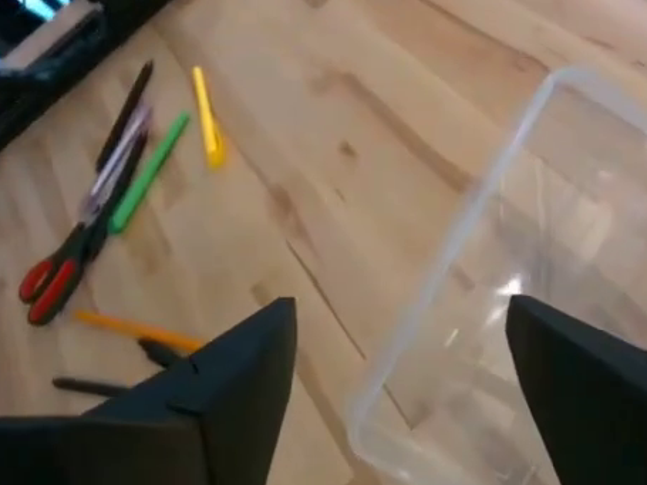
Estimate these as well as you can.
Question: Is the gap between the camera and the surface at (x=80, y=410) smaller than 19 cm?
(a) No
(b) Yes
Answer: (a)

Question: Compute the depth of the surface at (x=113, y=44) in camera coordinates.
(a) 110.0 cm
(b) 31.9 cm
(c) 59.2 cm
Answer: (c)

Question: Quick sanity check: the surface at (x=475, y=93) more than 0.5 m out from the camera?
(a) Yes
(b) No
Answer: (b)

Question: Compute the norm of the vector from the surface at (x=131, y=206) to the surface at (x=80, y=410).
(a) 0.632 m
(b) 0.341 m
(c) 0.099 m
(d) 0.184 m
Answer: (d)

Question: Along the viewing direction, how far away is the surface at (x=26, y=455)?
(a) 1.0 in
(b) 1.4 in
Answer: (b)

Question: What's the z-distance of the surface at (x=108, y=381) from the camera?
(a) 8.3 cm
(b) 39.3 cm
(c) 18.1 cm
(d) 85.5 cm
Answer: (b)

